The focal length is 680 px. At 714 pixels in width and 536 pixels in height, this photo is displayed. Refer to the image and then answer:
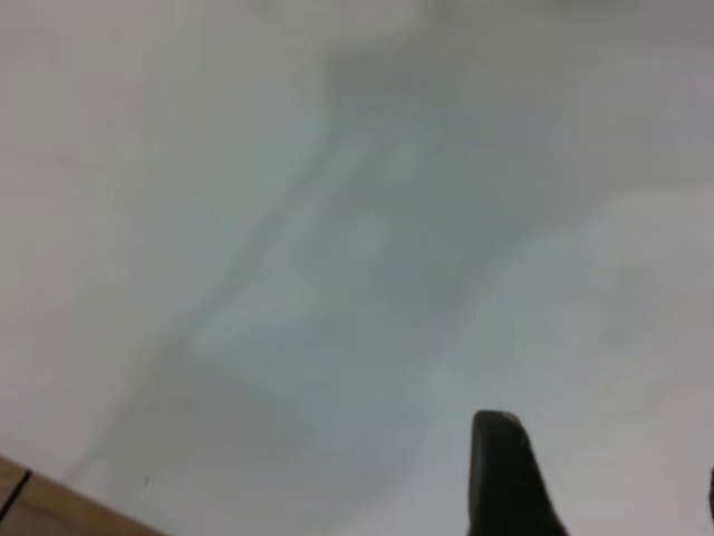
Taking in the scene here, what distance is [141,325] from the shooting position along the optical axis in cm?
26.9

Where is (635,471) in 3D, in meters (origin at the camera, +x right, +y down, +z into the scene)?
(0.136, 0.095, 0.328)

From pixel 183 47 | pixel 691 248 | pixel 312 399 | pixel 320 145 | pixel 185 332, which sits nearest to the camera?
pixel 183 47

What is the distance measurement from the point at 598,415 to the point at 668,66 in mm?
160

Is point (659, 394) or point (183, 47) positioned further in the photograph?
point (659, 394)

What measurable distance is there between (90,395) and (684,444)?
267 millimetres

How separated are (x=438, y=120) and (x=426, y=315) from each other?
83 mm

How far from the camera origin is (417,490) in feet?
1.11

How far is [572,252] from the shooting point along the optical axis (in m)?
0.25

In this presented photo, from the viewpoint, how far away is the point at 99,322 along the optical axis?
0.876 ft

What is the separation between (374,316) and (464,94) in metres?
0.10

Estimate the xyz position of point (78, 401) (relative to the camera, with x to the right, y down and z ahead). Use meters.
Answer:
(-0.117, 0.055, 0.295)

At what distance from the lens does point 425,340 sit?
27.4cm

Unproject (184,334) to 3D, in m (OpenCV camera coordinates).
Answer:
(-0.066, 0.024, 0.272)

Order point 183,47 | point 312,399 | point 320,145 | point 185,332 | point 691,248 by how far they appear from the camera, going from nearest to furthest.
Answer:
point 183,47 < point 320,145 < point 691,248 < point 185,332 < point 312,399

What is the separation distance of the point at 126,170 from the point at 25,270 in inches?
2.44

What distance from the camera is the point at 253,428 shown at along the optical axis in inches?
12.12

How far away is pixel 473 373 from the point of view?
11.26 inches

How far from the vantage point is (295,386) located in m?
0.29

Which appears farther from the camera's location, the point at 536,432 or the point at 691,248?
the point at 536,432

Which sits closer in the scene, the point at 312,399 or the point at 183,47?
the point at 183,47

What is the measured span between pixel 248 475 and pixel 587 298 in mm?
179

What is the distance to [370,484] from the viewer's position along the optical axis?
334mm
